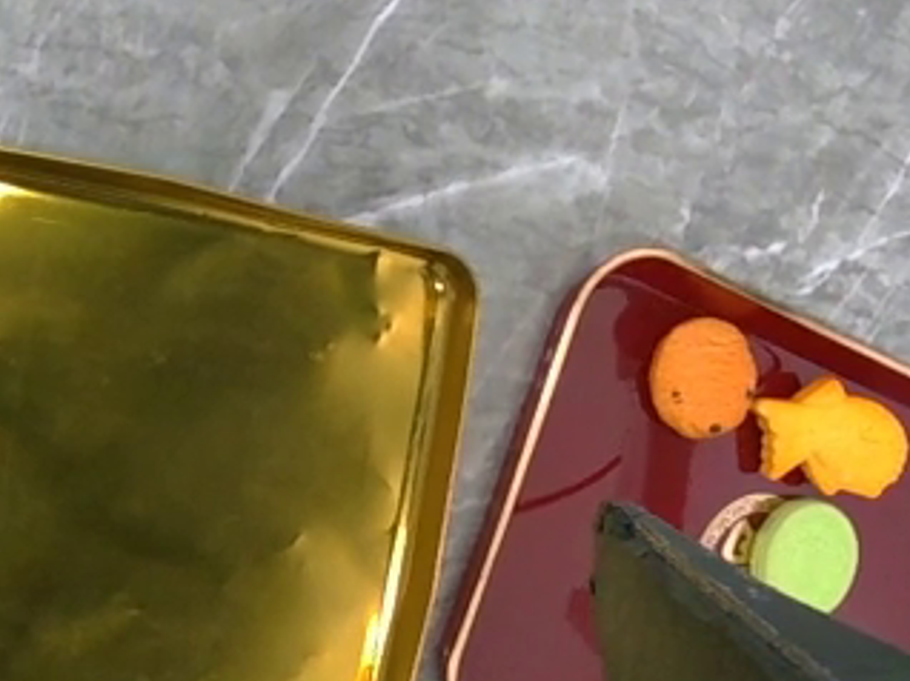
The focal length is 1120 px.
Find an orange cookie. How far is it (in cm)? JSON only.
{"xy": [702, 376], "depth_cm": 37.4}
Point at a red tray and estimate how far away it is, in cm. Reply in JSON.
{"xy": [562, 639], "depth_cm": 37.1}
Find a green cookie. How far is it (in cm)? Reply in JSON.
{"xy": [808, 547], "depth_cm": 39.6}
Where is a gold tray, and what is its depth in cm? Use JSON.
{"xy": [135, 439], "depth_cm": 31.4}
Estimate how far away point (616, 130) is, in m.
0.363
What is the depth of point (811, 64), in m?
0.389
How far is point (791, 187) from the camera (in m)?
0.391
